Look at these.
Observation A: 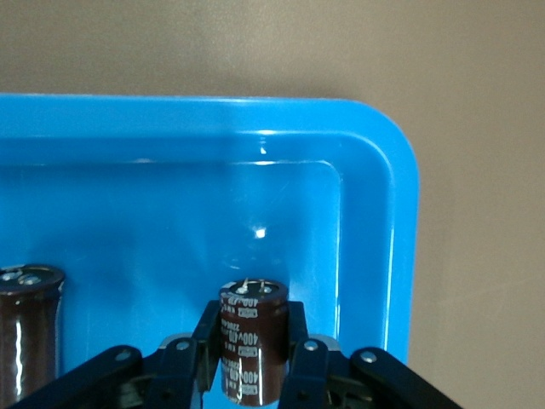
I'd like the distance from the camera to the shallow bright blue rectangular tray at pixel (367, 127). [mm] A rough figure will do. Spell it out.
one hundred thirty millimetres
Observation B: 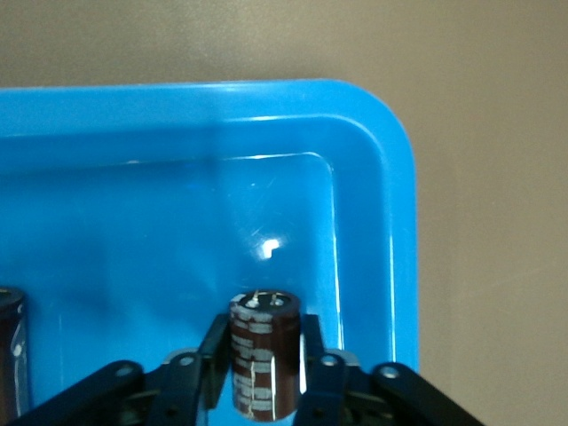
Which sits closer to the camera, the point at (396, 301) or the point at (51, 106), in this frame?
the point at (51, 106)
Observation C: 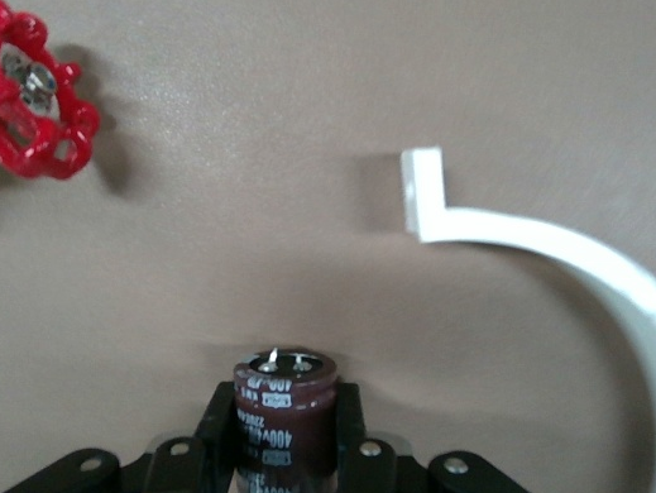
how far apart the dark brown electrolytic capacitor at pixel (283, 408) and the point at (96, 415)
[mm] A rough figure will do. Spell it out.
seventy-six millimetres
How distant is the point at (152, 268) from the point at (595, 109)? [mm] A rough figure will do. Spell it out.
one hundred fifty-three millimetres
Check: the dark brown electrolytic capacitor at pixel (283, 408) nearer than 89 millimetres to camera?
no
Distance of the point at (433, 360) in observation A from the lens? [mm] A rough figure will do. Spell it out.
one hundred ninety-seven millimetres
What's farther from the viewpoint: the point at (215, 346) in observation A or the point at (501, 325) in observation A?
the point at (501, 325) in observation A
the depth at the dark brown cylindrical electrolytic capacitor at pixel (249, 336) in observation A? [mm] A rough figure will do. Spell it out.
one hundred thirty millimetres
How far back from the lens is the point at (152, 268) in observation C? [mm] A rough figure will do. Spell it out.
one hundred sixty millimetres
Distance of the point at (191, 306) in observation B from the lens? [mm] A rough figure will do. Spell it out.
one hundred fifty-one millimetres
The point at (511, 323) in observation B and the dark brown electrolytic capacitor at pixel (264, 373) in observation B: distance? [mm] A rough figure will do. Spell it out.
one hundred fifty-one millimetres
